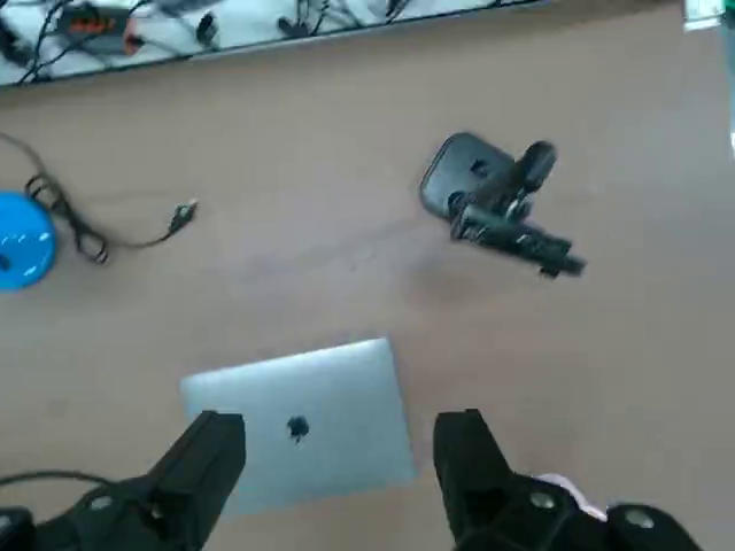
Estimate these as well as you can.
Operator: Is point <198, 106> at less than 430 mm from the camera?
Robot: no
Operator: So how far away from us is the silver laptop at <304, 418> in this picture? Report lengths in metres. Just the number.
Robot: 0.633
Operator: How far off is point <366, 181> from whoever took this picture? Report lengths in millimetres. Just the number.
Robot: 635
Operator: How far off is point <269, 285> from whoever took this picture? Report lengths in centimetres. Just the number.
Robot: 63.6
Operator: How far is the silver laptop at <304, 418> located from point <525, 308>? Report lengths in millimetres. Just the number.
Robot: 355
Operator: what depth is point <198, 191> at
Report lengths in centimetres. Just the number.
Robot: 63.0
